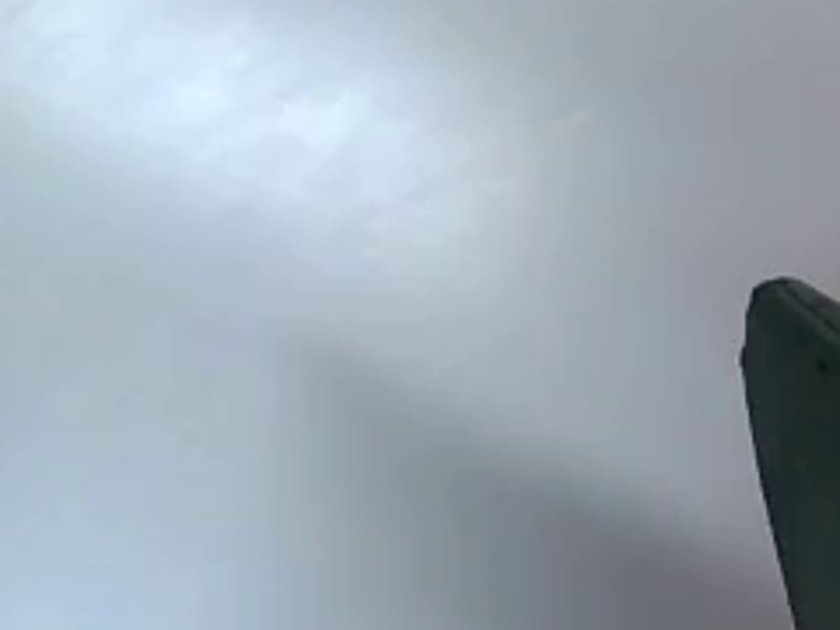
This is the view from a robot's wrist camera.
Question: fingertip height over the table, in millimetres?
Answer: 130 millimetres

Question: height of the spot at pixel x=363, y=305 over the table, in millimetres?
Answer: 0 millimetres

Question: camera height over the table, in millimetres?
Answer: 278 millimetres

